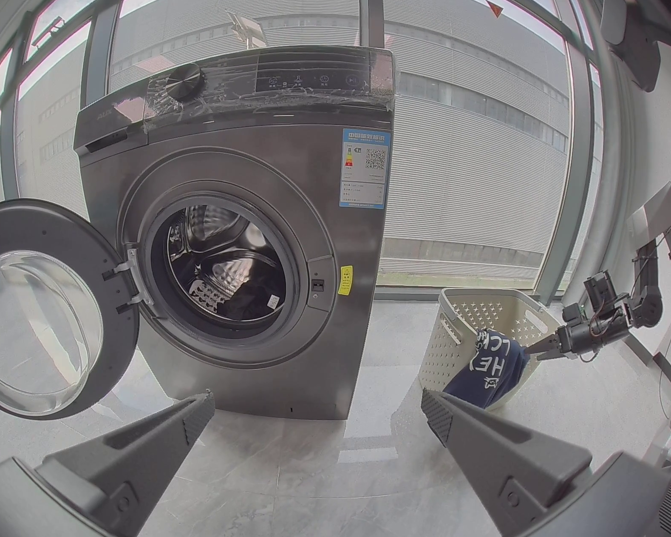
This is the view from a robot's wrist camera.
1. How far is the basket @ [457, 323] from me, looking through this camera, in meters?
Around 0.516 m.
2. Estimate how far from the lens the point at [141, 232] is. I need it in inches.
It's roughly 12.7 in from the lens.
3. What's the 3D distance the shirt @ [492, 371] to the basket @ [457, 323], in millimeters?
Best guess: 145 mm.
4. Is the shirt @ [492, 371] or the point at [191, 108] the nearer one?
The point at [191, 108] is the nearer one.
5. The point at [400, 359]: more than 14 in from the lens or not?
yes
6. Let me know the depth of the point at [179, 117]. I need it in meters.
The camera is 0.242 m from the point at [179, 117].
